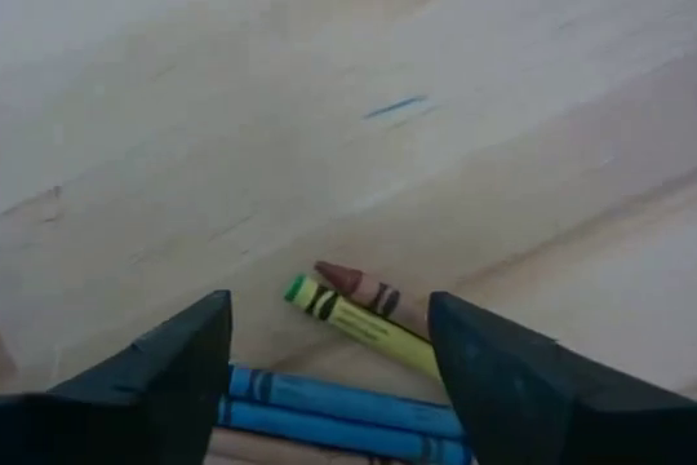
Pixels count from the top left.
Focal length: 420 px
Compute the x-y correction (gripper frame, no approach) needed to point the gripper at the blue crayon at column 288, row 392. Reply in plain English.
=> Before approaching the blue crayon at column 288, row 392, the arm must first move 1.2 cm to the left and 2.4 cm down.
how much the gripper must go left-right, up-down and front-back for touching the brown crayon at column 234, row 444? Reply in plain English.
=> Relative to the jaws and in their own frame, the brown crayon at column 234, row 444 is 2.8 cm to the left, 4.5 cm down and 0.2 cm back.
